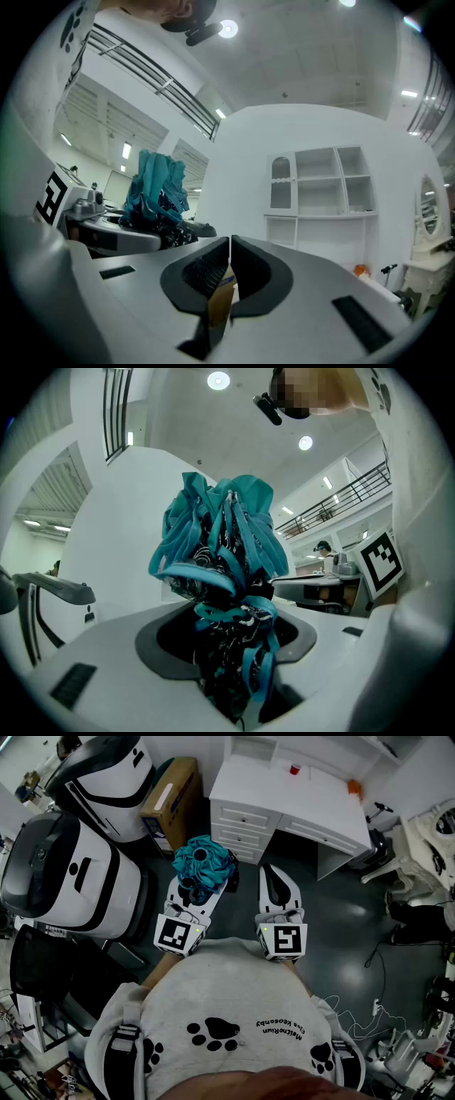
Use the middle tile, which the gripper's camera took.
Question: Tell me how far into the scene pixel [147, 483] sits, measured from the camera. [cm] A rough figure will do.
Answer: 124 cm

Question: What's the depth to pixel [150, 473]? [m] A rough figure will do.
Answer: 1.32 m

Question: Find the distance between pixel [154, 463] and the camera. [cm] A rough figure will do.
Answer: 140 cm

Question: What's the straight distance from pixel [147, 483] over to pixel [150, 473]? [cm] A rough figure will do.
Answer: 27 cm

